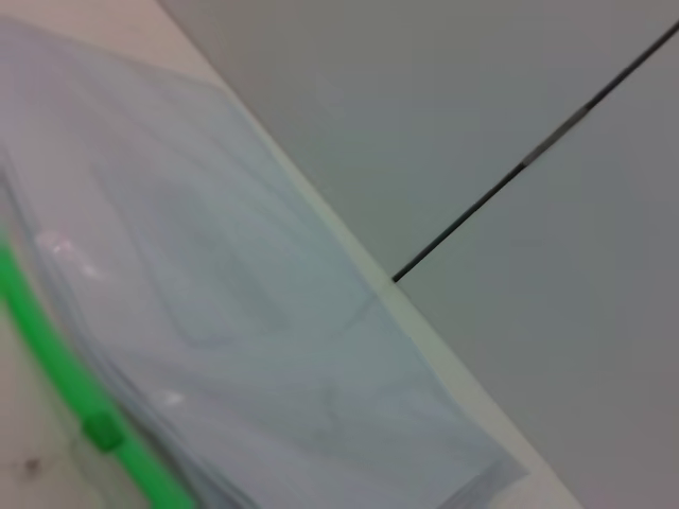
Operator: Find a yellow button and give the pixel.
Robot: Yellow button not found.
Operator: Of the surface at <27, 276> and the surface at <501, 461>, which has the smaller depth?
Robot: The surface at <27, 276>.
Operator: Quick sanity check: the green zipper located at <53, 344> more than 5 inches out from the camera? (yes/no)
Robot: Yes.
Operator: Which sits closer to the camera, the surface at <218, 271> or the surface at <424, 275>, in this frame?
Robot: The surface at <218, 271>.
